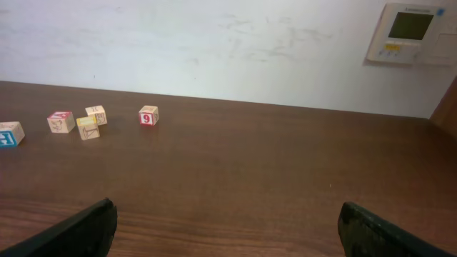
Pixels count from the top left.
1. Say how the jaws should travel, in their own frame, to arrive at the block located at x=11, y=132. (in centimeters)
35 centimeters left, 9 centimeters down and 26 centimeters forward
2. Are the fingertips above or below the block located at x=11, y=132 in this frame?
below
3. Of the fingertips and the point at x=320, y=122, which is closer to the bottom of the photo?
the fingertips
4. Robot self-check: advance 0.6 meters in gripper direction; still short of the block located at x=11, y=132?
nope
